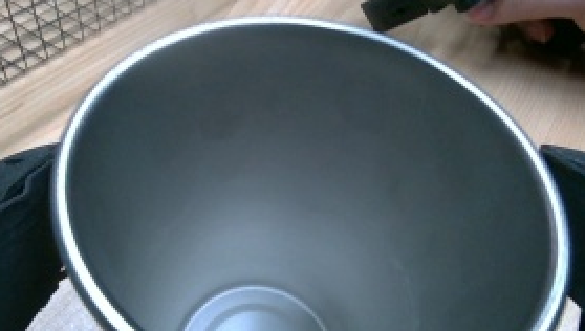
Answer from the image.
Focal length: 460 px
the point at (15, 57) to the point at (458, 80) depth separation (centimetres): 15
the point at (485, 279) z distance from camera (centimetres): 8
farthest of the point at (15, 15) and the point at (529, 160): point at (15, 15)
